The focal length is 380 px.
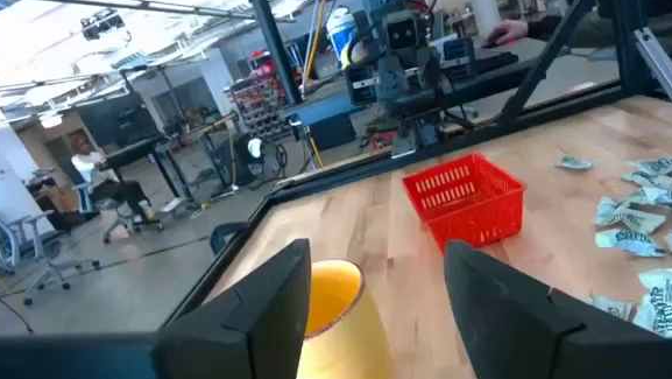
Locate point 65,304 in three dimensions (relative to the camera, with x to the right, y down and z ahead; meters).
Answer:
(-1.830, 0.782, 2.567)

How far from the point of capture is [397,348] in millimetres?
278

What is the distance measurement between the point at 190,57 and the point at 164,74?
0.938ft

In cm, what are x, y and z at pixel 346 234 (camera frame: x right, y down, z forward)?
(1.3, 5.4, 44.7)

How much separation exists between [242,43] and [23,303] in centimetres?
280.5

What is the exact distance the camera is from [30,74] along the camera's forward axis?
3.595 meters

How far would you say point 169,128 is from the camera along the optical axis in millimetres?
3689

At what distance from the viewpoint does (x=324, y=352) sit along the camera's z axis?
22.5 cm

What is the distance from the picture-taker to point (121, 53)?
363.4 cm

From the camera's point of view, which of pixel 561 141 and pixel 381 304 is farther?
pixel 561 141

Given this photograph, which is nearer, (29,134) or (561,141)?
(561,141)

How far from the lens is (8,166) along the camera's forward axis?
3415 mm

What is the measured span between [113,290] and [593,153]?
9.108 ft

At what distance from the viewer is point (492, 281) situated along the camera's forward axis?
7.8cm

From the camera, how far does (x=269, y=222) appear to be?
1.834 feet

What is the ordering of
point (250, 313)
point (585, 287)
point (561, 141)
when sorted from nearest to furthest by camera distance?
point (250, 313)
point (585, 287)
point (561, 141)

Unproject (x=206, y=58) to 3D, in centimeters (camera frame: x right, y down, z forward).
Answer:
(-122.7, -123.8, 360.0)

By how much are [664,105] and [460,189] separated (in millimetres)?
253

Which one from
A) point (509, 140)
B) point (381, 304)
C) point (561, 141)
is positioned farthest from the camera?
point (509, 140)

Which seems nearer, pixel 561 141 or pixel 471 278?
pixel 471 278

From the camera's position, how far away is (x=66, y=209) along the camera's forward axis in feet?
12.171

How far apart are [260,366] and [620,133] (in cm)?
48.4
